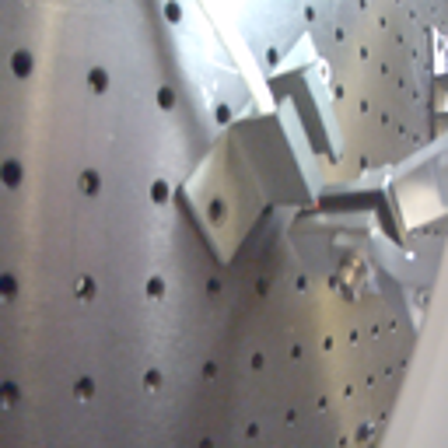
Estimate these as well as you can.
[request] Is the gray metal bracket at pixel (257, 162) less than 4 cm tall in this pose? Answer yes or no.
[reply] Yes
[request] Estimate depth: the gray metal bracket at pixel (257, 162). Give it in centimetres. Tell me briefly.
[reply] Looks like 13.7 cm.
